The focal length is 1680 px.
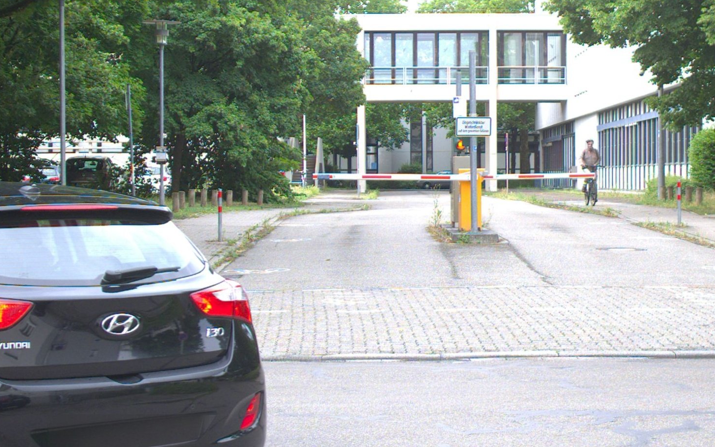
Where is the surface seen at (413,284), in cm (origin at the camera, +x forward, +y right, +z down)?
(2033, 68, 73)

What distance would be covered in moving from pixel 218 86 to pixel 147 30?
293cm

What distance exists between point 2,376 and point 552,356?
8.50 meters

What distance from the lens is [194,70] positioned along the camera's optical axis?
4757 centimetres

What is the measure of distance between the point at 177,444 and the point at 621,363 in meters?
7.96

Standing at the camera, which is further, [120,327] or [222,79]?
[222,79]

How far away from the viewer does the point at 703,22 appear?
134 ft

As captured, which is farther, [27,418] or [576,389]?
[576,389]

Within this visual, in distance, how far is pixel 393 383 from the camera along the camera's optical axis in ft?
40.2

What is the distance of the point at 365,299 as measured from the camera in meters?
18.7

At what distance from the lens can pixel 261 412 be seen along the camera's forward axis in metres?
6.93

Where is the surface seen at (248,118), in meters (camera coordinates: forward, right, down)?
(46.66, -3.04, -2.91)

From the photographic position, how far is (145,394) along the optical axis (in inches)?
261

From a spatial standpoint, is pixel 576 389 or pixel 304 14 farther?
pixel 304 14

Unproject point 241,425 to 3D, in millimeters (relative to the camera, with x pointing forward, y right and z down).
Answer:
(7158, -492, 852)

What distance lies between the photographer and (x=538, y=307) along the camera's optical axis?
1764 centimetres

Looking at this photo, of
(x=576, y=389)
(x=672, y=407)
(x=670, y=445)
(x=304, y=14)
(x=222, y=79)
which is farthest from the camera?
(x=304, y=14)

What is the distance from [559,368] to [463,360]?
3.45ft

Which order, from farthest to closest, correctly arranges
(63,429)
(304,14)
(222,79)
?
(304,14) > (222,79) > (63,429)

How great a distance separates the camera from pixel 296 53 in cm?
4883

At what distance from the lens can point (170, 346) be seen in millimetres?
6670

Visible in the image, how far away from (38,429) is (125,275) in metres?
1.03

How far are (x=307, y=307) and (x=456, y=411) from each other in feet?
23.2
